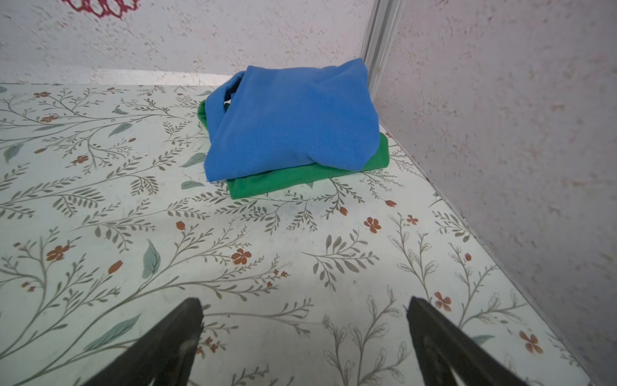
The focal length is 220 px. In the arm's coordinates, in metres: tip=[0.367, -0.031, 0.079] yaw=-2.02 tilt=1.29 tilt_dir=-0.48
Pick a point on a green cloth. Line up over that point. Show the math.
Green cloth: at (264, 182)
Spot straight below the gripper: (296, 352)
Offset right in the picture ≈ -0.037 m
Offset up in the picture ≈ 0.133 m
Picture right, in the arm's axes = (cos(yaw), sin(yaw)) = (cos(-2.02), sin(-2.02)) = (-0.434, -0.901)
Picture up, in the arm's axes = (-sin(yaw), cos(yaw)) = (0.901, -0.434)
Move = offset right · picture right + offset up · picture up = -0.037 · (-0.434, -0.901) + 0.133 · (0.901, -0.434) = (0.136, -0.024) m
Target = tip + move = (0.367, -0.031) + (0.136, -0.024) = (0.503, -0.055) m
Length of the move = √(0.136² + (-0.024)²) = 0.138 m
Lined up already (within 0.02 m)? 0.138 ≥ 0.02, so no
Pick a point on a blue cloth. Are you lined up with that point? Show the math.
Blue cloth: at (300, 115)
Spot straight below the gripper: (296, 352)
Offset right in the picture ≈ -0.003 m
Offset up in the picture ≈ 0.163 m
Picture right, in the arm's axes = (cos(yaw), sin(yaw)) = (cos(-2.02), sin(-2.02)) = (-0.434, -0.901)
Picture up, in the arm's axes = (-sin(yaw), cos(yaw)) = (0.901, -0.434)
Move = offset right · picture right + offset up · picture up = -0.003 · (-0.434, -0.901) + 0.163 · (0.901, -0.434) = (0.148, -0.068) m
Target = tip + move = (0.367, -0.031) + (0.148, -0.068) = (0.515, -0.099) m
Length of the move = √(0.148² + (-0.068)²) = 0.163 m
Lined up (within 0.02 m)? 0.163 ≥ 0.02, so no
